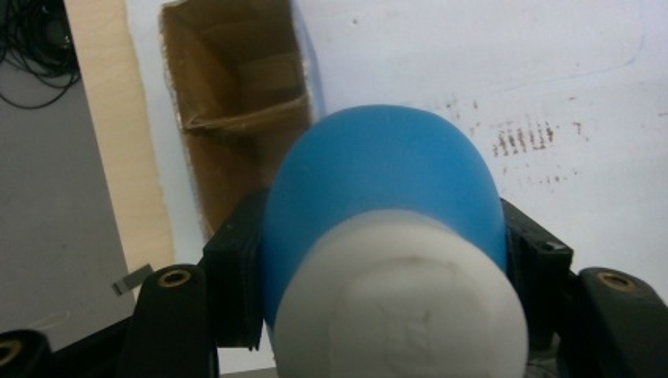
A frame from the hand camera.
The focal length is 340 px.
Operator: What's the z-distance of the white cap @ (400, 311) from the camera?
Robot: 5.7 centimetres
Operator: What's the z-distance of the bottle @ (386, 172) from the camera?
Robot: 7.9 centimetres
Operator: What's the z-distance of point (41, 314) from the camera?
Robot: 116.0 centimetres
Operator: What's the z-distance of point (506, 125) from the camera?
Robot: 40.6 centimetres
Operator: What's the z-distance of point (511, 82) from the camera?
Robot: 40.2 centimetres
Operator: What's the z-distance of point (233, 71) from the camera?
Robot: 39.9 centimetres
